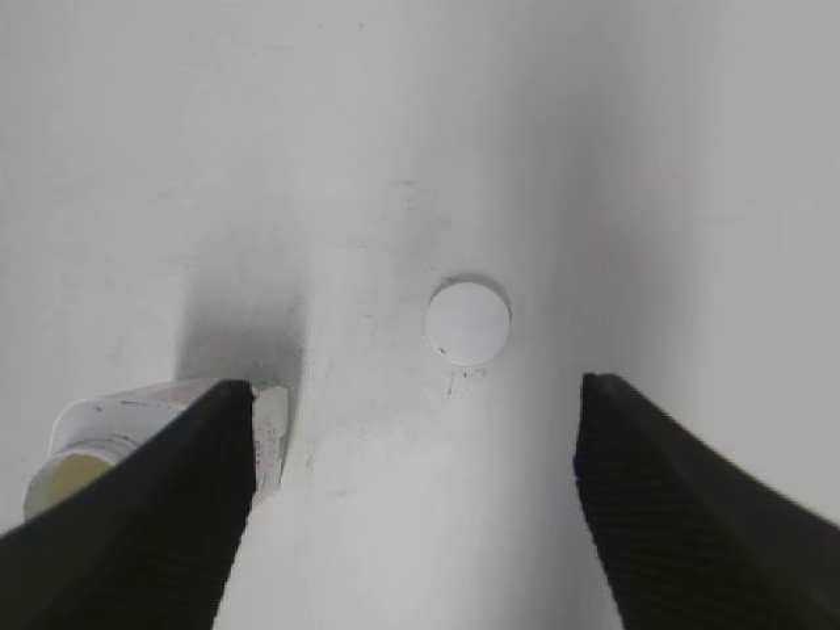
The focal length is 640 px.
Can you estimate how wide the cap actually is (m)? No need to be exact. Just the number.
0.04
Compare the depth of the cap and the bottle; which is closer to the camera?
bottle
